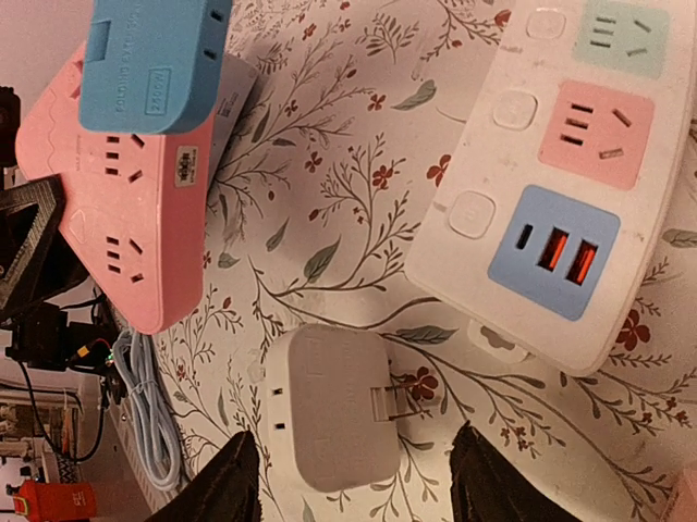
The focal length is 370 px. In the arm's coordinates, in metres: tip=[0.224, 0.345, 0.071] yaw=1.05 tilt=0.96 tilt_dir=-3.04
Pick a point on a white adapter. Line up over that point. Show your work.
White adapter: pixel (332, 408)
Going straight down, the gripper lands at: (453, 418)
Offset right in the picture: about -0.018 m
Offset up in the picture: about 0.009 m
Picture right, in the arm's axes = (cos(yaw), sin(yaw)) = (cos(1.05), sin(1.05)) = (0.498, 0.867)
Picture up, in the arm's axes = (-sin(yaw), cos(yaw)) = (-0.867, 0.498)
Move = offset right * picture right + offset up * picture up = -0.018 * (0.498, 0.867) + 0.009 * (-0.867, 0.498) = (-0.017, -0.011) m
New position = tip + move = (0.224, 0.345) + (-0.017, -0.011) = (0.207, 0.334) m
Length of the move = sqrt((-0.017)^2 + (-0.011)^2) = 0.02025 m
Lined up to begin with (within 0.02 m)? 0.02025 >= 0.02, so no
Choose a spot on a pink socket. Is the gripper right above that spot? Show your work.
Pink socket: pixel (125, 207)
Going straight down, the gripper lands at: (453, 418)
Offset right in the picture: about -0.072 m
Offset up in the picture: about 0.081 m
Picture right, in the arm's axes = (cos(yaw), sin(yaw)) = (cos(1.05), sin(1.05)) = (0.498, 0.867)
Picture up, in the arm's axes = (-sin(yaw), cos(yaw)) = (-0.867, 0.498)
Move = offset right * picture right + offset up * picture up = -0.072 * (0.498, 0.867) + 0.081 * (-0.867, 0.498) = (-0.106, -0.022) m
New position = tip + move = (0.224, 0.345) + (-0.106, -0.022) = (0.118, 0.323) m
Length of the move = sqrt((-0.106)^2 + (-0.022)^2) = 0.108 m
Lined up (within 0.02 m)? 0.108 >= 0.02, so no
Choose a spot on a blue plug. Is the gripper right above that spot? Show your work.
Blue plug: pixel (158, 60)
Going straight down, the gripper lands at: (453, 418)
Offset right in the picture: about -0.019 m
Offset up in the picture: about 0.107 m
Picture right, in the arm's axes = (cos(yaw), sin(yaw)) = (cos(1.05), sin(1.05)) = (0.498, 0.867)
Picture up, in the arm's axes = (-sin(yaw), cos(yaw)) = (-0.867, 0.498)
Move = offset right * picture right + offset up * picture up = -0.019 * (0.498, 0.867) + 0.107 * (-0.867, 0.498) = (-0.102, 0.037) m
New position = tip + move = (0.224, 0.345) + (-0.102, 0.037) = (0.122, 0.382) m
Length of the move = sqrt((-0.102)^2 + 0.037^2) = 0.109 m
Lined up (within 0.02 m)? 0.109 >= 0.02, so no
